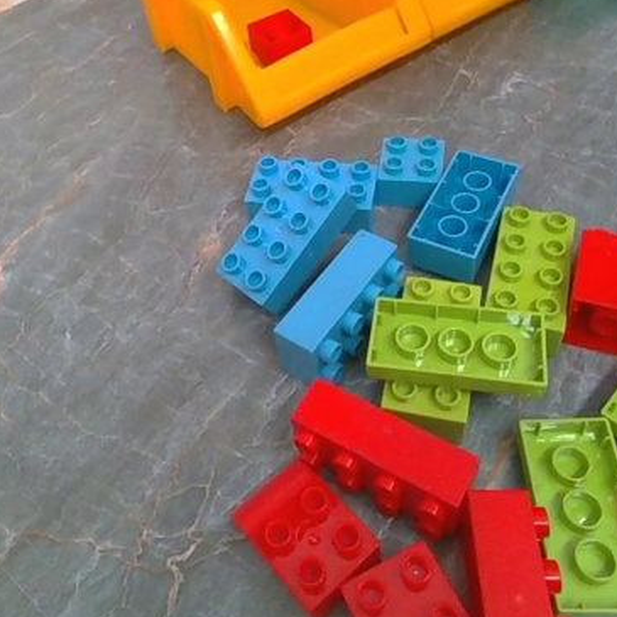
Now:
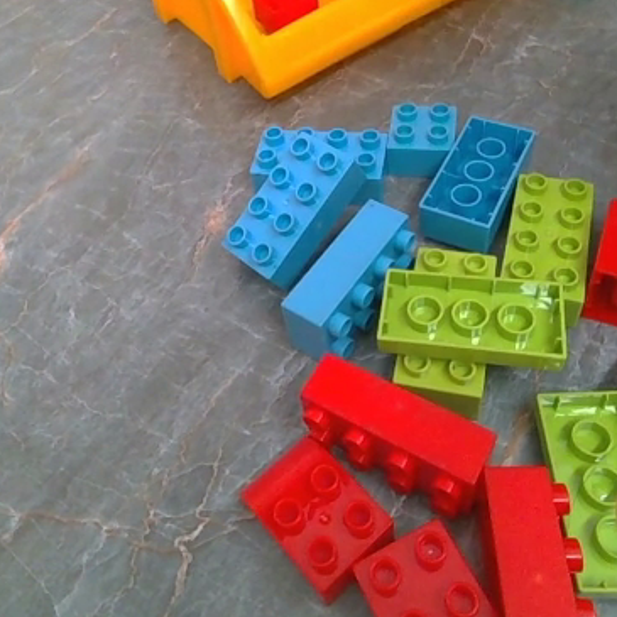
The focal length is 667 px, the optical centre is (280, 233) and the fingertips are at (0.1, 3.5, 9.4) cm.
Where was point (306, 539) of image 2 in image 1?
[296, 559]
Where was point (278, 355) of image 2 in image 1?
[269, 380]
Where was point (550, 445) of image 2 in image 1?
[531, 469]
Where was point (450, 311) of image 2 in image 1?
[436, 339]
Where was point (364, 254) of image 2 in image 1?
[354, 282]
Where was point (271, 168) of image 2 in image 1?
[265, 197]
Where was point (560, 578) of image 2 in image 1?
[540, 599]
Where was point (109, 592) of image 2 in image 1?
[101, 611]
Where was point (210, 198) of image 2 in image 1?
[205, 225]
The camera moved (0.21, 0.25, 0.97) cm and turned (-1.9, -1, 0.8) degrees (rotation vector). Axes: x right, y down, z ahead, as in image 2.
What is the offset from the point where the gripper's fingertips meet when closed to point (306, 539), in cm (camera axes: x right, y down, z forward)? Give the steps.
In image 1: (296, 559)
Lens distortion: small
With the camera's turn undone = (296, 559) rotated by (1.9, 1, -0.8) degrees = (312, 532)
Shift in y = 532 − 539 = -7 px, too small to triangulate
Depth by eye ≈ 21.1 cm
Right of the camera = (x − centre x) × depth / focal length = (306 − 280) × 21.1 / 667 = 0.8 cm
Down from the camera = (y − centre y) × depth / focal length = (539 − 233) × 21.1 / 667 = 9.7 cm
From the fingertips = (right, down, depth) − fingertips = (0.8, 9.7, 21.1) − (0.1, 3.5, 9.4) = (0.7, 6.2, 11.7) cm
Is that point where the fingertips would close? no
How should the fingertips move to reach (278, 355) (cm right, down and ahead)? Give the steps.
In image 1: (269, 380)
Lens distortion: small
With the camera's turn undone = (269, 380) rotated by (1.9, 1, -0.8) degrees = (283, 357)
Shift in x = 283 − 278 = 5 px, too small to triangulate
Depth by eye ≈ 27.6 cm
Right of the camera = (x − centre x) × depth / focal length = (278 − 280) × 27.6 / 667 = -0.1 cm
Down from the camera = (y − centre y) × depth / focal length = (355 − 233) × 27.6 / 667 = 5.0 cm
From the fingertips = (right, down, depth) − fingertips = (-0.1, 5.0, 27.6) − (0.1, 3.5, 9.4) = (-0.2, 1.5, 18.2) cm
Is that point where the fingertips would close? no
